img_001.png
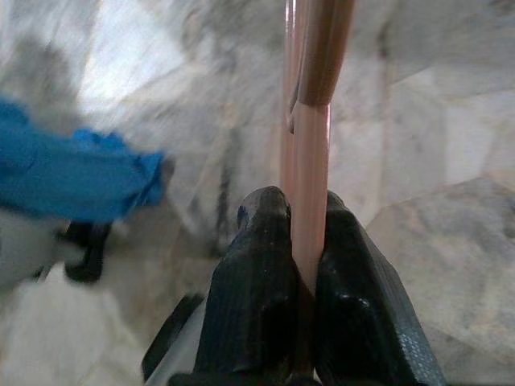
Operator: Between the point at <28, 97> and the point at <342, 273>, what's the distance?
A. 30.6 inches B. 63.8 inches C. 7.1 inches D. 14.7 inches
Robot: A
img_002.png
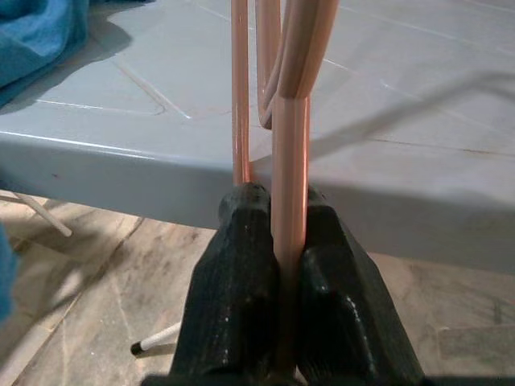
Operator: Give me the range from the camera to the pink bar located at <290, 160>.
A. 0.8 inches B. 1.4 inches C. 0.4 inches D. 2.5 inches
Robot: D
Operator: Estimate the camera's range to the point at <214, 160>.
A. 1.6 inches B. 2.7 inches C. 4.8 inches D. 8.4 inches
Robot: C
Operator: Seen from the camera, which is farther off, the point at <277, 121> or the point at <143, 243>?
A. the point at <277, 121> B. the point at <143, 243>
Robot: B
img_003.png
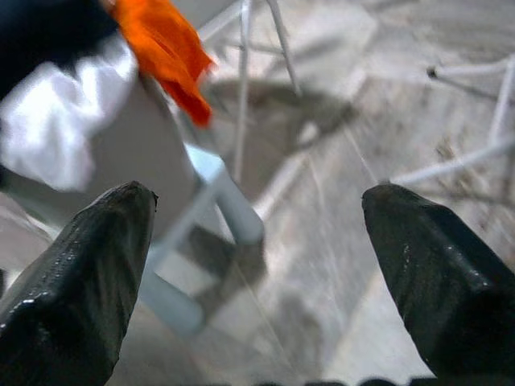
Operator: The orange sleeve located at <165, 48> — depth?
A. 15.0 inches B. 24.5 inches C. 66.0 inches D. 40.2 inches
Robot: A
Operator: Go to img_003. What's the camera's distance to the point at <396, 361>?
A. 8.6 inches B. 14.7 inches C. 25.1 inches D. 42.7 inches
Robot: C
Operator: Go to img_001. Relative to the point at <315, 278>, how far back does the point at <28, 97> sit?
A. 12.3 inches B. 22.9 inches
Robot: B
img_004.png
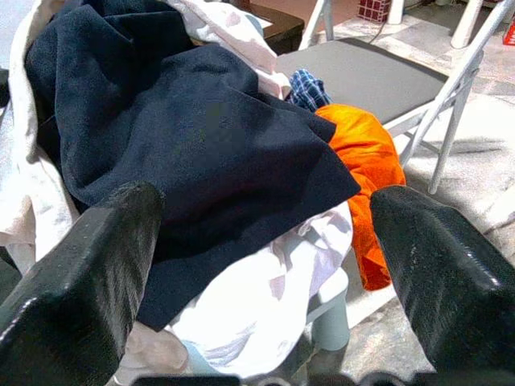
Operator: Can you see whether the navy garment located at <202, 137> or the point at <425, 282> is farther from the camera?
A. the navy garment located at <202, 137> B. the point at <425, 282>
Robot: A
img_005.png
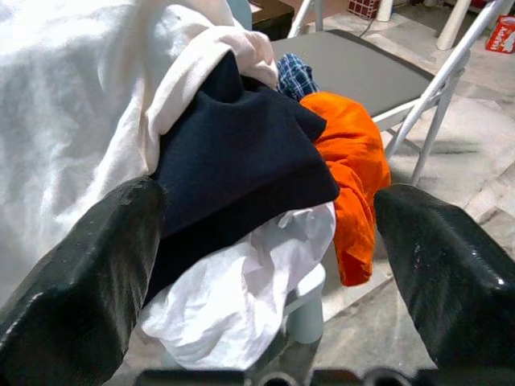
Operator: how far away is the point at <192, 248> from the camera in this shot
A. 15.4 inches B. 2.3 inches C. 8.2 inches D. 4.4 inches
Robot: C
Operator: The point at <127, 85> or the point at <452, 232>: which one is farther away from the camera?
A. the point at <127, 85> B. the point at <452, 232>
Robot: A
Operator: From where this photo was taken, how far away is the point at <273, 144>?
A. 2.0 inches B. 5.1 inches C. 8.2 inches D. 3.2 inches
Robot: C
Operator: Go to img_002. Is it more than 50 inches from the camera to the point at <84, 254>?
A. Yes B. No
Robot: B
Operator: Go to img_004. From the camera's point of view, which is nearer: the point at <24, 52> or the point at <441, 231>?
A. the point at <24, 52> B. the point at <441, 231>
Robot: B
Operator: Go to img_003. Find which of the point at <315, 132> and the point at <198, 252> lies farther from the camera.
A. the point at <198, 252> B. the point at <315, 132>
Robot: B
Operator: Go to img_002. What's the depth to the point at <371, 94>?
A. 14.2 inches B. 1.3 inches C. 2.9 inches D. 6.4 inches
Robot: D
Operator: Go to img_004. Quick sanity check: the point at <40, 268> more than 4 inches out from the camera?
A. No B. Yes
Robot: A
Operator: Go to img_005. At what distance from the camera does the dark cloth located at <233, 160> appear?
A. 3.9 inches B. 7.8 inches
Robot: B
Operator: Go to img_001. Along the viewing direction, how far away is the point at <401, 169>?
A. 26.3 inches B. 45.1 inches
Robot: A
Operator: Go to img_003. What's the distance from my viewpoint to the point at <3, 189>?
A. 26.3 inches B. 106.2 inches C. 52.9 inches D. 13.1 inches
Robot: D
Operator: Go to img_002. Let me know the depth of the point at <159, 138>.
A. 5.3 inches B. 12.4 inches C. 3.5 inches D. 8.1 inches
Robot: A
